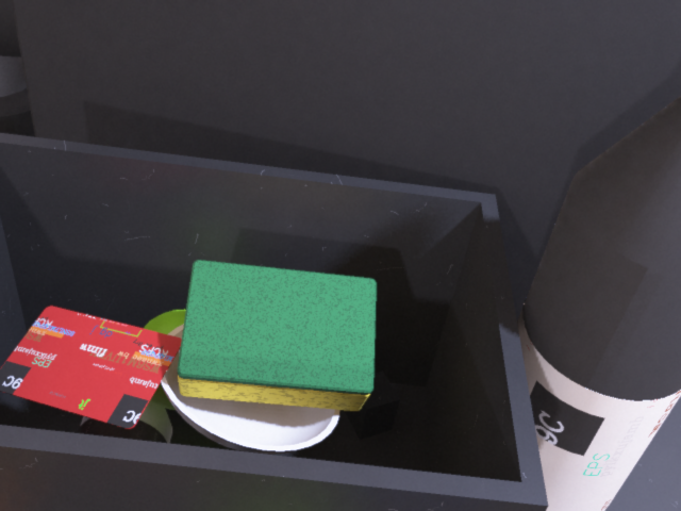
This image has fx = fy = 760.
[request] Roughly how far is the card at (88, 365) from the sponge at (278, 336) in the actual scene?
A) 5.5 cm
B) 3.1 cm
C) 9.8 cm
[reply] C
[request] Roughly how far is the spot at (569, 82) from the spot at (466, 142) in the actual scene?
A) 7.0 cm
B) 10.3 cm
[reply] A
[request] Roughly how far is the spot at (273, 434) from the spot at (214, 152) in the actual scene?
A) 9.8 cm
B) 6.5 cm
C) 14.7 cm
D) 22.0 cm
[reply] D
